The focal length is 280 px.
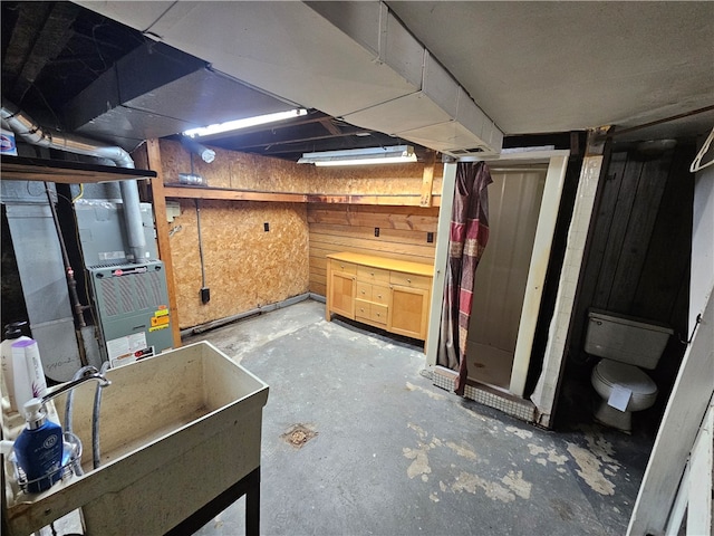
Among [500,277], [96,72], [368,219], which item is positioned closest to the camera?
[96,72]

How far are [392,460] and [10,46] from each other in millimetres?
2857

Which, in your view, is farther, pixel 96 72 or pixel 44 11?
pixel 96 72

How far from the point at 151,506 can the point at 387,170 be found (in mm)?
3490

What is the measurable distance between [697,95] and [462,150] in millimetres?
1035

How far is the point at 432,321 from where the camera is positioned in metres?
2.58

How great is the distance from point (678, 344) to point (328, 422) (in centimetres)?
272

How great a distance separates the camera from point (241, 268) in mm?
3809

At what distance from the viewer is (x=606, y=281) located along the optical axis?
2434mm

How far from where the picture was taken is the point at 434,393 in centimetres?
247

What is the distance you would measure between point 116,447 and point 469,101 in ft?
6.93

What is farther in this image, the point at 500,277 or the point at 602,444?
the point at 500,277

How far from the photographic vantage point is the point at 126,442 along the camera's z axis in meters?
1.13

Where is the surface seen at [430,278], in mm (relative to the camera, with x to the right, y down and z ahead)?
(764, 111, 2955)

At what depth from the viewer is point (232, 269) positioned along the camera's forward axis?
3721 mm

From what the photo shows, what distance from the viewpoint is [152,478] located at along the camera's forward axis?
0.78 m

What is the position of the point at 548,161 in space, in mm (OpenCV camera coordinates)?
(1426, -794, 2105)

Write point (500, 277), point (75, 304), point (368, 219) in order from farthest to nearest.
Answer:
1. point (368, 219)
2. point (500, 277)
3. point (75, 304)

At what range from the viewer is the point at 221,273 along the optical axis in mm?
3609

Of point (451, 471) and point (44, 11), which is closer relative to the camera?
point (44, 11)

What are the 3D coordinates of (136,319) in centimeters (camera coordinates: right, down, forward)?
(-175, 41, 224)

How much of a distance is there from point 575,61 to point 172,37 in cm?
128

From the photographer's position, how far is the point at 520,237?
277cm
